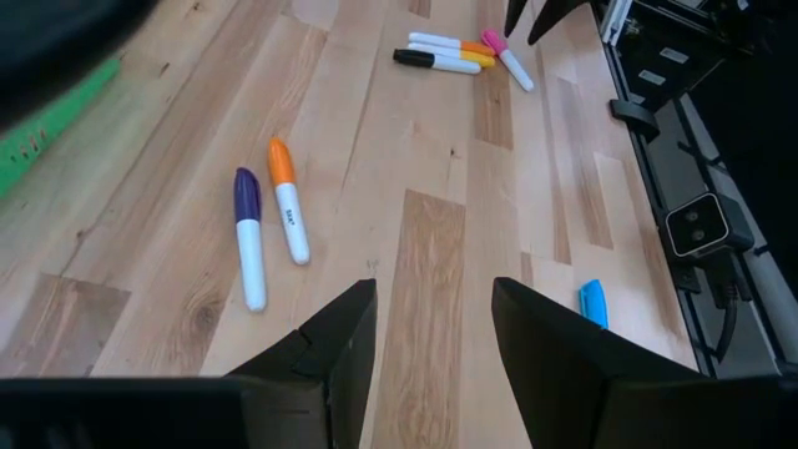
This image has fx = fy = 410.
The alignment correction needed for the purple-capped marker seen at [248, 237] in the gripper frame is 9.5 cm to the left and 2.5 cm down.
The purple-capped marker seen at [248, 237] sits 14.7 cm from the gripper's fingertips.
